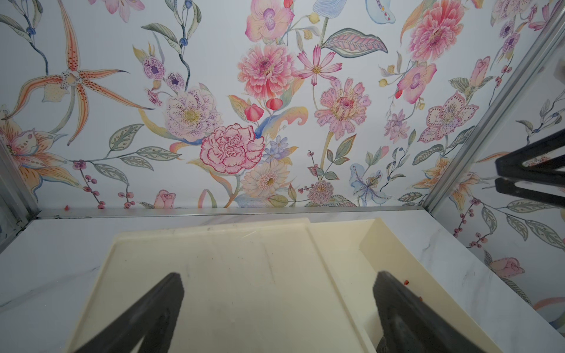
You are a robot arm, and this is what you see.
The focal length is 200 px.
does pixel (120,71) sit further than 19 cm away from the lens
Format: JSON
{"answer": true}
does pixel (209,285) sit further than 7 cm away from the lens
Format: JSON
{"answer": true}
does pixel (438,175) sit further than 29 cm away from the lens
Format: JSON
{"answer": true}
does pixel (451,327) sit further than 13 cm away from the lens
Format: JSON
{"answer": false}
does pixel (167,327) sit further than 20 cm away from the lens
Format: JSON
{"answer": false}
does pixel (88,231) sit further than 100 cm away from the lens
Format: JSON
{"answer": false}
